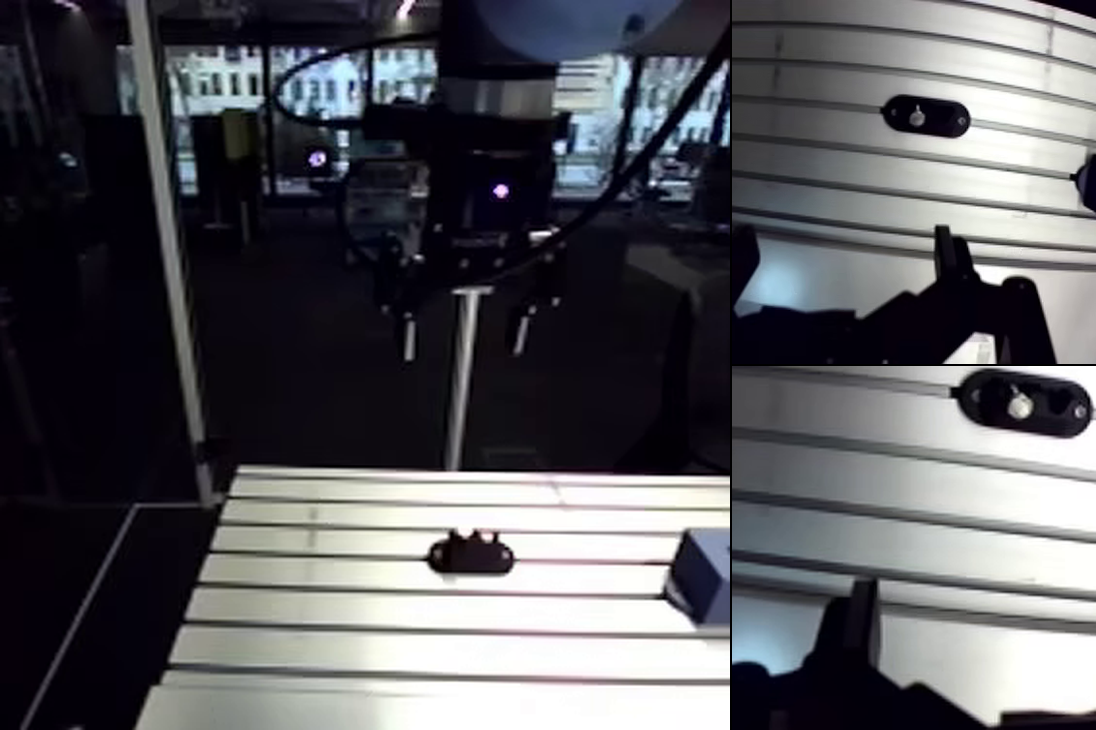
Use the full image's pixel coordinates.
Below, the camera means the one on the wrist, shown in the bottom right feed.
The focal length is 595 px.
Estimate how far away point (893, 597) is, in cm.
48.2
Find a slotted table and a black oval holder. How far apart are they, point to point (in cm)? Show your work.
Slotted table: pixel (795, 474), depth ≈ 45.9 cm
Black oval holder: pixel (1064, 410), depth ≈ 43.9 cm
Difference across the image ≈ 21.3 cm
Depth difference = 45.9 − 43.9 = 2.0 cm
Distance = √(difference across the image² + depth difference²) = √(21.3² + 2.0²) = 21.4 cm
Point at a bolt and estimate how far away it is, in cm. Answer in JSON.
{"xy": [1018, 403], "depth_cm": 39.7}
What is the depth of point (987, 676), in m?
0.485
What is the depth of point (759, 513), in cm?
46.4
